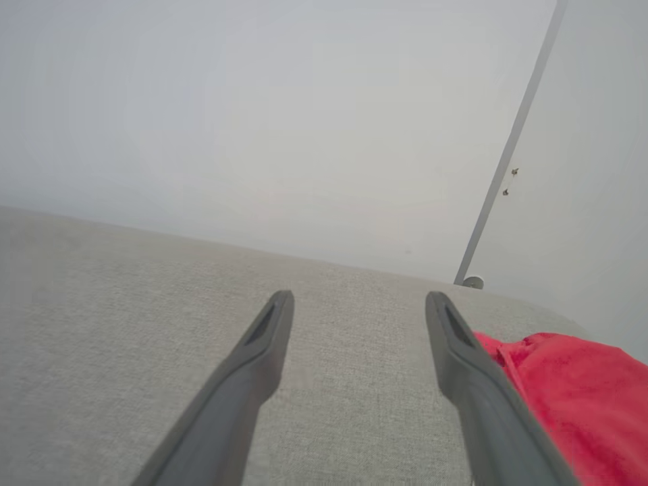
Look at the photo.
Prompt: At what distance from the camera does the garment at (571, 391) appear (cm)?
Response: About 23.1 centimetres

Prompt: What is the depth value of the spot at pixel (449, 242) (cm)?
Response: About 56.8 centimetres

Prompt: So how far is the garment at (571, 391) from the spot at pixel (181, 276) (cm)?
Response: About 35.6 centimetres

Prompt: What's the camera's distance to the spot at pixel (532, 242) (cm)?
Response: About 60.7 centimetres

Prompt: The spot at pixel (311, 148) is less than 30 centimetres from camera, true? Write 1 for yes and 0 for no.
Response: 0

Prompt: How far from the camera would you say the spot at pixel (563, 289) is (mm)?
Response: About 638 millimetres

